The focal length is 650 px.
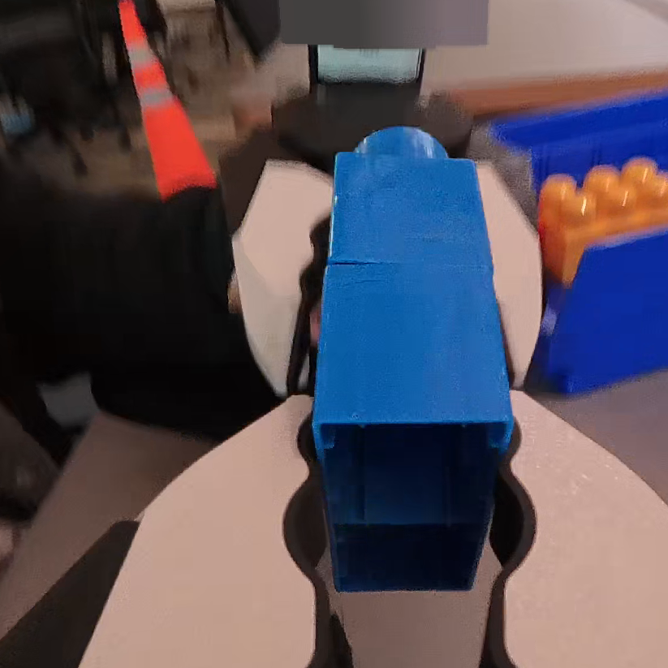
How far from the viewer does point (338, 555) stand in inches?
5.08

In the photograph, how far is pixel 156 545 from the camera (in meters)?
0.088

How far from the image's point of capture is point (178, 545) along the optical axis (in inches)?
3.46

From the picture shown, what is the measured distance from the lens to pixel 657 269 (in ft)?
1.108
